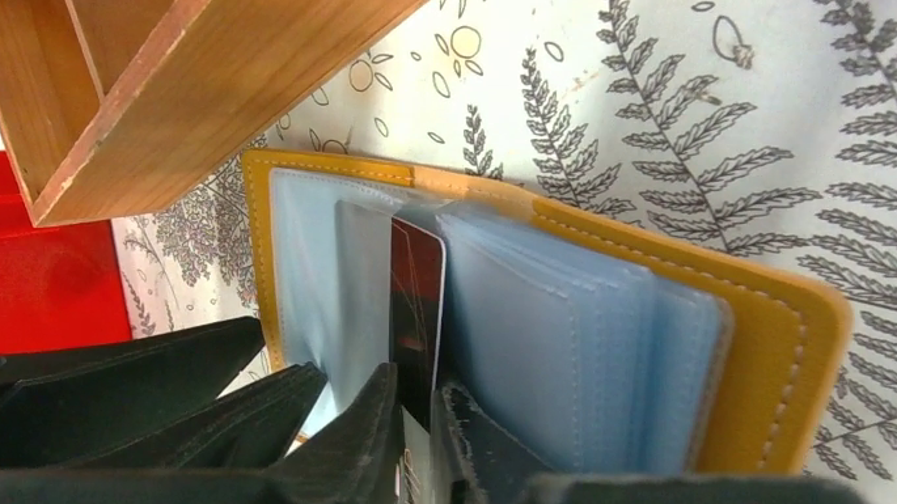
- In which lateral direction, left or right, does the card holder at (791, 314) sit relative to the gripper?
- right
